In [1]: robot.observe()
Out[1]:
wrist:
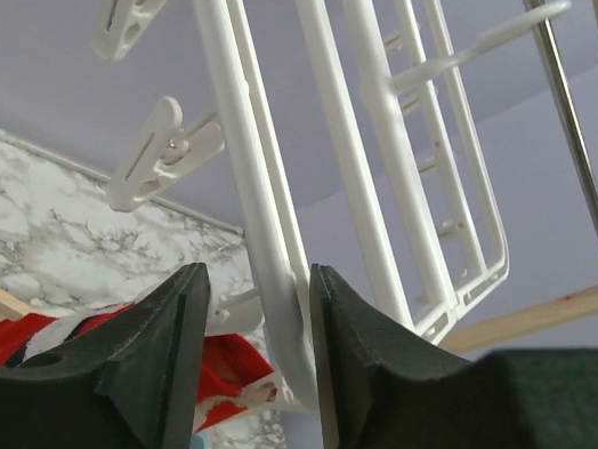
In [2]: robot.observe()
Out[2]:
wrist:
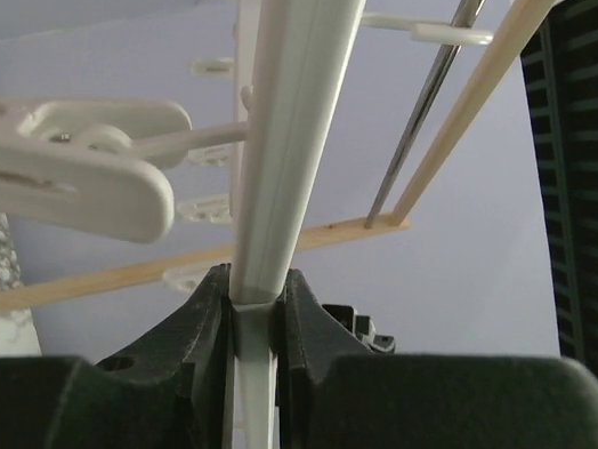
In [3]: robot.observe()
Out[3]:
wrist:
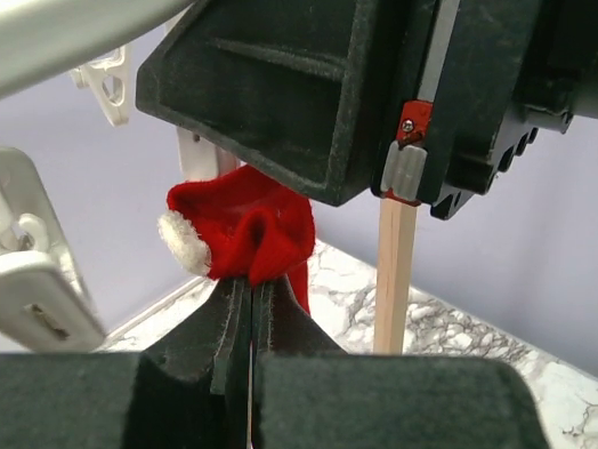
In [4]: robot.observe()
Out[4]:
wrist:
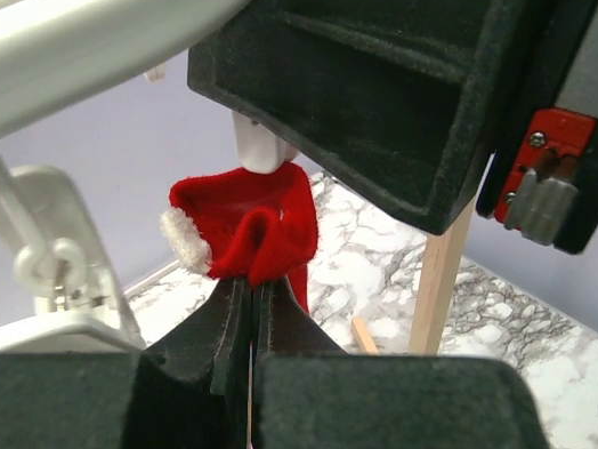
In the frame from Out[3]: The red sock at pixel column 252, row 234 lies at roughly 0.127 metres from the camera.
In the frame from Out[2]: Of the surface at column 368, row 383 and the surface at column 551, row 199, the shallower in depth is the surface at column 368, row 383.
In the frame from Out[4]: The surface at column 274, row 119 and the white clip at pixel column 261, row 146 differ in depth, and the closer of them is the surface at column 274, row 119.
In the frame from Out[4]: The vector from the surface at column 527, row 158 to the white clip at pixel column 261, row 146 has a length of 0.071 metres.
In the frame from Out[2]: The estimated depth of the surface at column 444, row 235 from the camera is 0.831 metres.
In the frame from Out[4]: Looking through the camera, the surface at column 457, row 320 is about 0.573 metres away.
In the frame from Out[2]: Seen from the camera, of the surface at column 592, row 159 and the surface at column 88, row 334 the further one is the surface at column 592, row 159.
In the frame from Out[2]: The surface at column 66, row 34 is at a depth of 0.754 metres.
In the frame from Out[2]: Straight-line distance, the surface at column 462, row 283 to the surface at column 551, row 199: 2.156 metres.
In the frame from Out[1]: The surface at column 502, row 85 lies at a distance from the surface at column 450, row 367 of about 0.794 metres.
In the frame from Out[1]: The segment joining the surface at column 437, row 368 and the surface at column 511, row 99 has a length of 0.842 metres.
